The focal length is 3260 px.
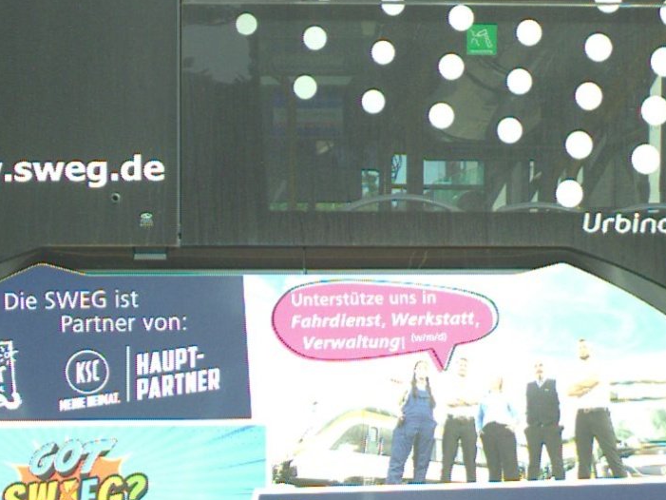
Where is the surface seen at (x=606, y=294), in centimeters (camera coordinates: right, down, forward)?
(77, 12, 908)

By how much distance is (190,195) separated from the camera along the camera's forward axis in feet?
29.7

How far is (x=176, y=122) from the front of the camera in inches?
356

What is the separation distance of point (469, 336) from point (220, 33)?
1.08 m

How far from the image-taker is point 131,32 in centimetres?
909

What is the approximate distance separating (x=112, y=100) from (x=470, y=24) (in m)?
1.01

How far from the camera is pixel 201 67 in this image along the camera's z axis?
9.02 m

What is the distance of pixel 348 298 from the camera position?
9.28 metres

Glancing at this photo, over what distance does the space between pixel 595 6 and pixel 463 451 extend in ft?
4.23

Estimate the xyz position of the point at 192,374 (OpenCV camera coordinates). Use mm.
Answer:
(-391, 342, 9057)

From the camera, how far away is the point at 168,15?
9.05m

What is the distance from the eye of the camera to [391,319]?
9.43 metres

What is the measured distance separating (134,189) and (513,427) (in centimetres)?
124

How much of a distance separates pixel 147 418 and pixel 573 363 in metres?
1.20

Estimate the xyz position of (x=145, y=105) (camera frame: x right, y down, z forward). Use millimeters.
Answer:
(-519, -398, 9052)

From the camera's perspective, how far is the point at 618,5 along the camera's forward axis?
8.98 m

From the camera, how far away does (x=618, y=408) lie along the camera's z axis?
29.9 ft

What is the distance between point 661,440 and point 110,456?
1.54 m
